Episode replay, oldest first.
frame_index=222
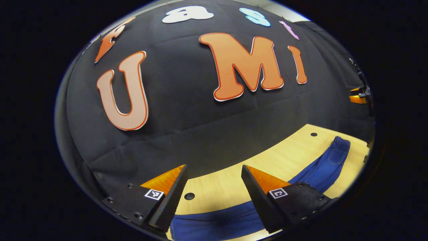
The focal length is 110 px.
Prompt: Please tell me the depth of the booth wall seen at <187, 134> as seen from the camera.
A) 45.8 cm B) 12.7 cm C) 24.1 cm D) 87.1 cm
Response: C

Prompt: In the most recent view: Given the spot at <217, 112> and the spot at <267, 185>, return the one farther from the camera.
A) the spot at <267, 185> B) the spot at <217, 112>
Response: B

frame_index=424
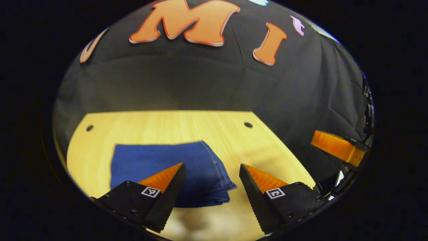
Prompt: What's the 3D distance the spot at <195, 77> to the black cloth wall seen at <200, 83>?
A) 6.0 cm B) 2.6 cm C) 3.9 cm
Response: C

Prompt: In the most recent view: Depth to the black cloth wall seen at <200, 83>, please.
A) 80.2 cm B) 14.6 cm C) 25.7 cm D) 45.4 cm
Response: D

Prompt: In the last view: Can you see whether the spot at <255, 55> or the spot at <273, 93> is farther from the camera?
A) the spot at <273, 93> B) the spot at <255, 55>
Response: A

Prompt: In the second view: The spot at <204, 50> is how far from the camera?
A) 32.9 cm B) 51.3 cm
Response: A

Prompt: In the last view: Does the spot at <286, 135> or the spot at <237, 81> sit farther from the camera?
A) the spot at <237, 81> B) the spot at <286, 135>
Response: B

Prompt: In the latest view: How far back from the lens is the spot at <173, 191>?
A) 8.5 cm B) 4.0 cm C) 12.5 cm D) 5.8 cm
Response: A

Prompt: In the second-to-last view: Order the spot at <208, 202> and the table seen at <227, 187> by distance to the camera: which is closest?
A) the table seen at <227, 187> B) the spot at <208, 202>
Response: B

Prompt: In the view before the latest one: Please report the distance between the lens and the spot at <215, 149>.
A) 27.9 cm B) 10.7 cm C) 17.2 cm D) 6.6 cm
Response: A

